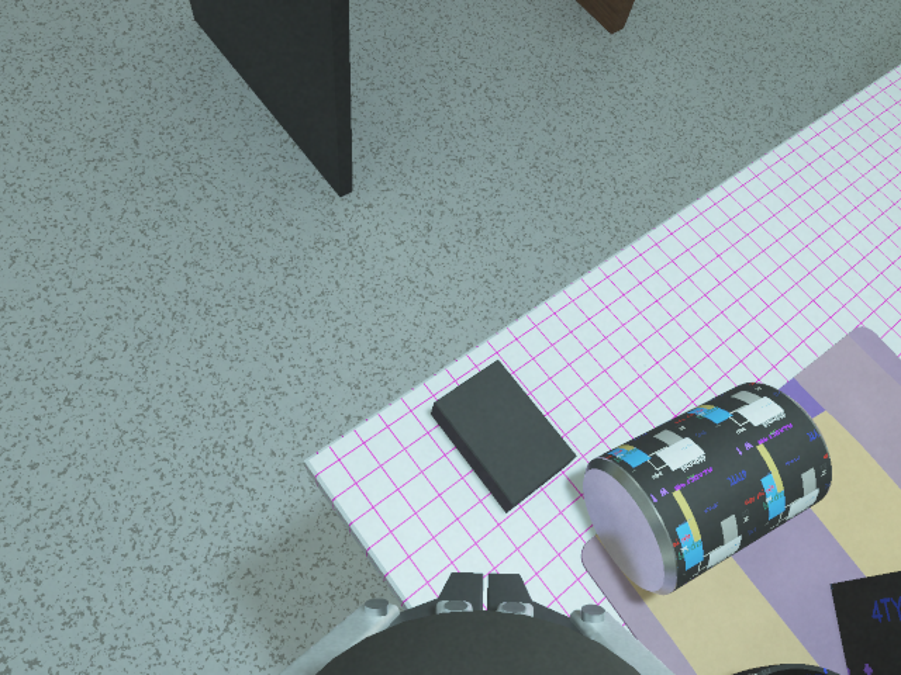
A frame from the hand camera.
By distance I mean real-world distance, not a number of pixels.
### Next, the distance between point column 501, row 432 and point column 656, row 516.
9.9 centimetres.

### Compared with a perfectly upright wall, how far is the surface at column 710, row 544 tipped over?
46 degrees.

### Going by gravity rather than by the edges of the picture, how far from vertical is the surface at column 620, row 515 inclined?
0 degrees.

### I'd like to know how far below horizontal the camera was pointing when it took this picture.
63 degrees.

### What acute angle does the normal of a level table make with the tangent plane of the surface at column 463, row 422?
89 degrees.

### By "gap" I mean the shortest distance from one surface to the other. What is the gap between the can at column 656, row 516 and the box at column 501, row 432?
1.1 centimetres.

